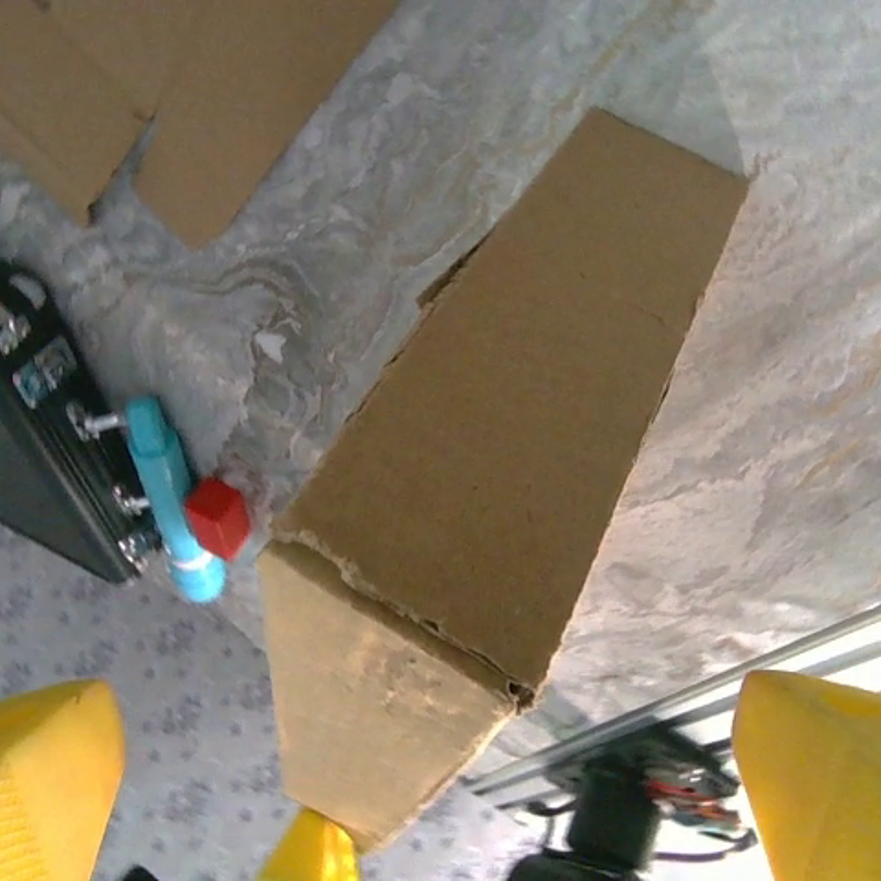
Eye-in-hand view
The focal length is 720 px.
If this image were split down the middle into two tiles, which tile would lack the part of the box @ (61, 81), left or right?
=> right
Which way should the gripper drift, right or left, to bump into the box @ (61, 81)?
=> left
